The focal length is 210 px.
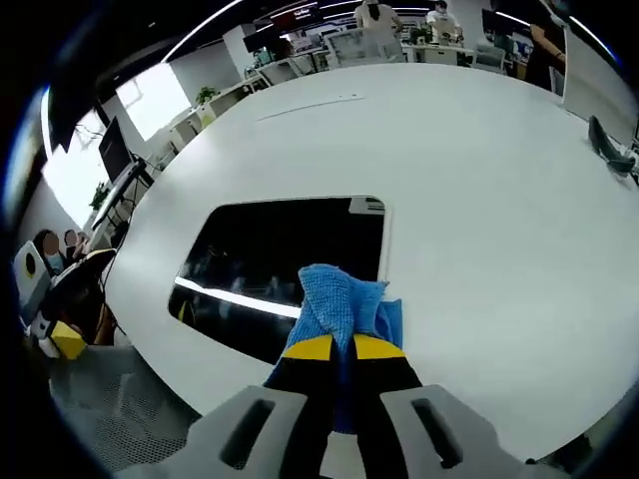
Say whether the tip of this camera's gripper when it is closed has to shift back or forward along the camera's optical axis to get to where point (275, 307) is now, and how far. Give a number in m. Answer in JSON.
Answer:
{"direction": "forward", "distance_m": 0.028}

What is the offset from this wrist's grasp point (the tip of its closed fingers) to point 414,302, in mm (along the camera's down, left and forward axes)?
(-13, -48, 8)

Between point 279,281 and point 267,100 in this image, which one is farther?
point 267,100

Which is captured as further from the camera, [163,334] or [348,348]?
[163,334]

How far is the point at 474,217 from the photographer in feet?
0.519

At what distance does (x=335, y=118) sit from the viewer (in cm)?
34.9

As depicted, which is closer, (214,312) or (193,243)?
(214,312)

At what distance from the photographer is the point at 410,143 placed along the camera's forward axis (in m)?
0.244

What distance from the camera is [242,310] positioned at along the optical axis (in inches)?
6.37

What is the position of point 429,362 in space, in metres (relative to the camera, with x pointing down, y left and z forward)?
(0.078, -0.065, 0.109)

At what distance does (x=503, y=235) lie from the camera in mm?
140

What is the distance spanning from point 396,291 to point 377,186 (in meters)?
0.116

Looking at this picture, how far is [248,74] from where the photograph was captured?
287.6 centimetres

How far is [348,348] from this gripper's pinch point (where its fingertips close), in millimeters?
33

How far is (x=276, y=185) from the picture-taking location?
25.8cm

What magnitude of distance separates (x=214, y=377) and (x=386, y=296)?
162 mm

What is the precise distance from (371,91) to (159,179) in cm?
75.3

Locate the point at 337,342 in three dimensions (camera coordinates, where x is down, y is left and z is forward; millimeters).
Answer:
(50, -4, 97)

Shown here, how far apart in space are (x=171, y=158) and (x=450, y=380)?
516.5cm

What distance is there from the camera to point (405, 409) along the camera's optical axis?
1.90 inches

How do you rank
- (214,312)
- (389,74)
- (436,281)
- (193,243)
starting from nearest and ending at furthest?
(436,281), (214,312), (193,243), (389,74)

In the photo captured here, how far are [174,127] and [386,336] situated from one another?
4969mm

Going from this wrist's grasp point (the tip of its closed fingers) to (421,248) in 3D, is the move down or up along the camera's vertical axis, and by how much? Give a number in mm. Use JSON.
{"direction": "up", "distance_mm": 50}

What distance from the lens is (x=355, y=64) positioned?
130.6 cm

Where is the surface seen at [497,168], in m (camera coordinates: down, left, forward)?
(-0.091, -0.205, 0.184)

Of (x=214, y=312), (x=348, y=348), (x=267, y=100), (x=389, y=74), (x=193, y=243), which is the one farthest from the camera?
(x=267, y=100)

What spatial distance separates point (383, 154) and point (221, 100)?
4.002 meters
